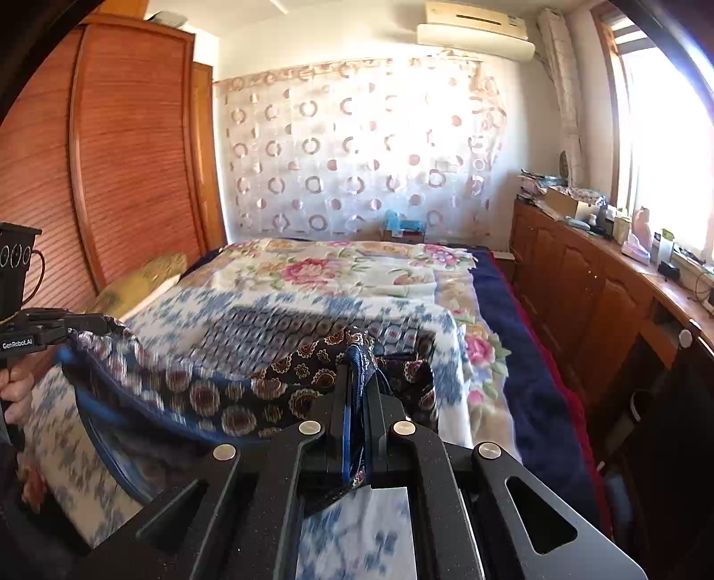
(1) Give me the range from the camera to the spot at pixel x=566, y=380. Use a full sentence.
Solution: In this image, the depth of the spot at pixel x=566, y=380 is roughly 956 mm.
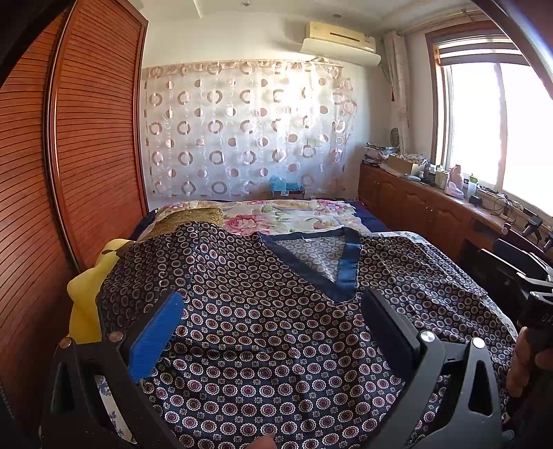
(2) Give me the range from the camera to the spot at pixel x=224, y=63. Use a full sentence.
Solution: In this image, the depth of the spot at pixel x=224, y=63 is roughly 1500 mm.
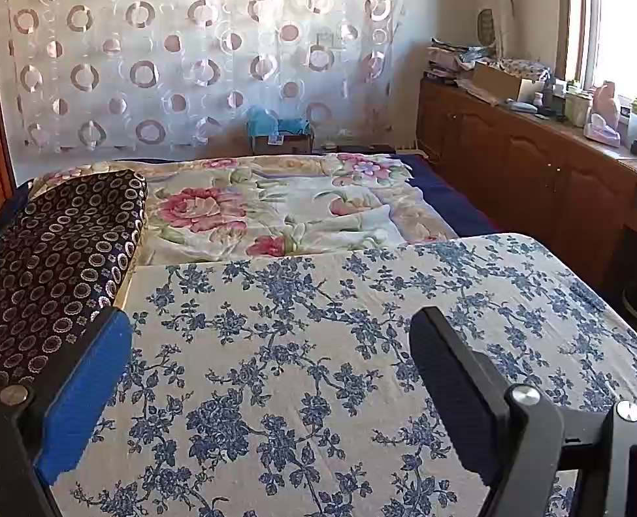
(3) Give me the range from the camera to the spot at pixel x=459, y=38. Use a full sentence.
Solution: In this image, the depth of the spot at pixel x=459, y=38 is roughly 1977 mm.
